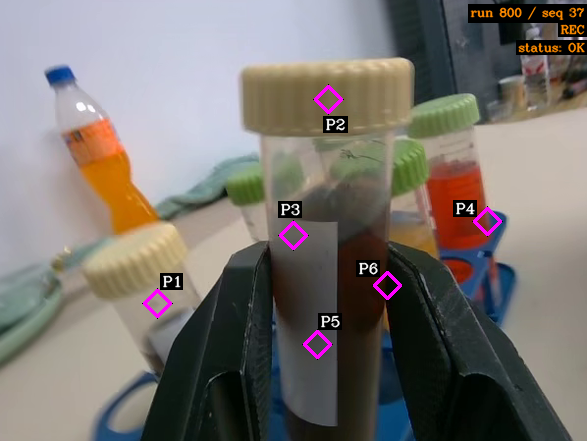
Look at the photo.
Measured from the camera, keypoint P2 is 6.6 cm away.
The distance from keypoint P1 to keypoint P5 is 7.2 cm.
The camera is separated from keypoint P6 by 9.0 cm.
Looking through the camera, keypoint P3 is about 7.9 cm away.
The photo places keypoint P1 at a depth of 13.5 cm.
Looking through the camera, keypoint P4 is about 20.7 cm away.
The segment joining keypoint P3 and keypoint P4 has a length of 16.5 cm.
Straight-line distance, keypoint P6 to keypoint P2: 4.6 cm.
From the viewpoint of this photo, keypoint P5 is 8.6 cm away.
